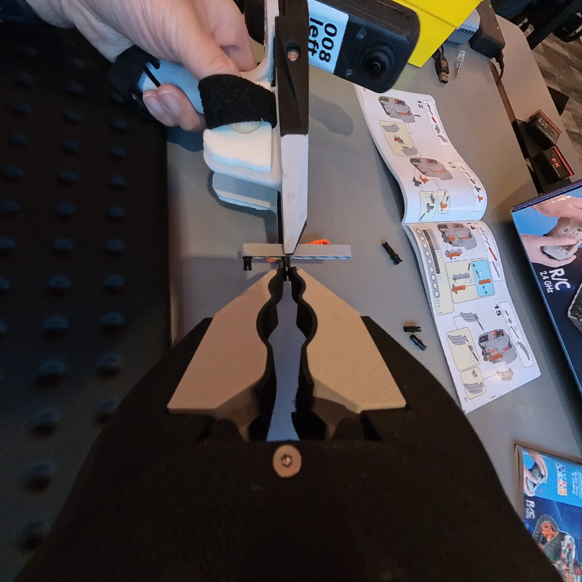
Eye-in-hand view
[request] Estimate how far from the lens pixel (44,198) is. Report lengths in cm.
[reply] 13.3 cm.
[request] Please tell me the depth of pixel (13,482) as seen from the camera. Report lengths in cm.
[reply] Maybe 10.4 cm.
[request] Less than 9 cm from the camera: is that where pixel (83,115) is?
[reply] Nope
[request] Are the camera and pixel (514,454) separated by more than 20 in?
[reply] Nope
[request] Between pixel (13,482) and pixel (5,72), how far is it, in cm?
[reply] Close to 21.8 cm.
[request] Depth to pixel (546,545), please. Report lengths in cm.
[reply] I'd estimate 20.8 cm.
